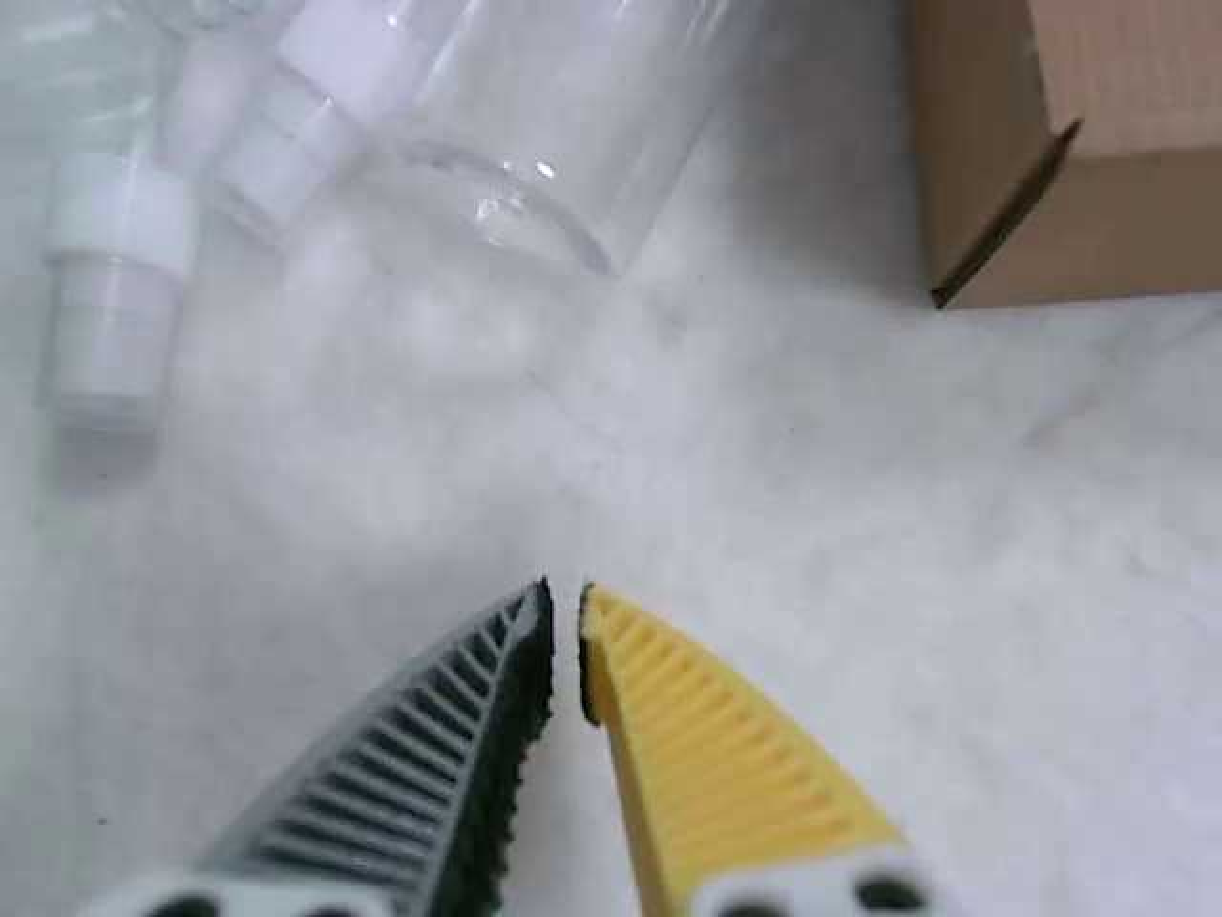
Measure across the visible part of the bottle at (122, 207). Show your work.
Physical size ≈ 3.0 cm
Opposite edges: (46, 221), (193, 196)
Apparent size = √((193 - 46)² + (221 - 196)²) = 149 px
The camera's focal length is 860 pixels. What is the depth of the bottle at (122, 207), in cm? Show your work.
Distance from the camera = focal length · physical size / apparent size = 860 · 3.0 / 149 = 17.3 cm
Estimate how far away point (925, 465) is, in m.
0.166
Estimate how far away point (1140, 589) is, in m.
0.159
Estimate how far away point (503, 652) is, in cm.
11.4
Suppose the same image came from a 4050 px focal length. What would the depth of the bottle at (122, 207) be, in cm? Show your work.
Distance from the camera = focal length · physical size / apparent size = 4050 · 3.0 / 149 = 81.5 cm
